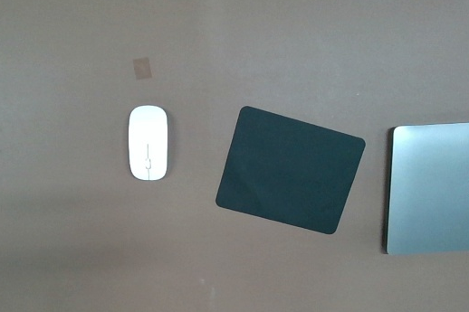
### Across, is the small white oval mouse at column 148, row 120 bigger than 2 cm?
yep

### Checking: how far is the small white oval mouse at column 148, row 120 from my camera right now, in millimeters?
525 mm

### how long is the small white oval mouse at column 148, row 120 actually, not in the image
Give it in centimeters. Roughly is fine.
11 cm

